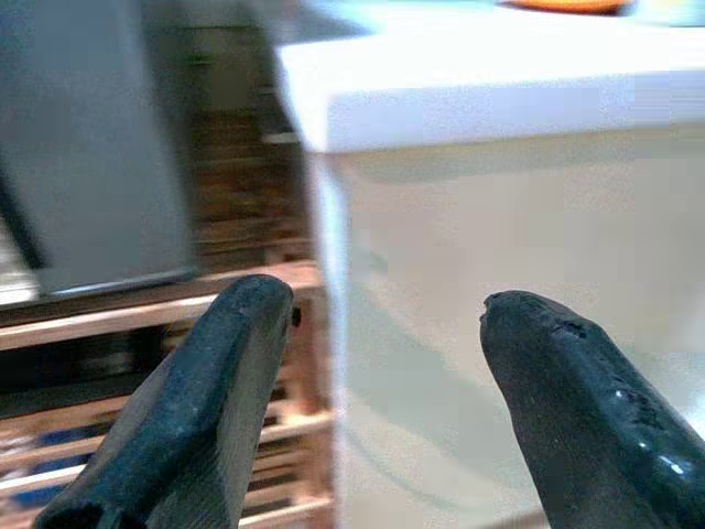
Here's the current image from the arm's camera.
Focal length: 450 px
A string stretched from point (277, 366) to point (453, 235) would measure 221mm.
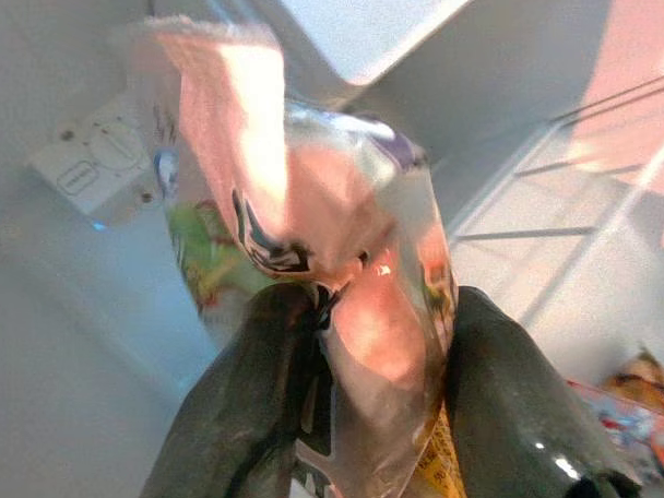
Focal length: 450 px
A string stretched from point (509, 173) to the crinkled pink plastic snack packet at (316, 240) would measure 283mm.
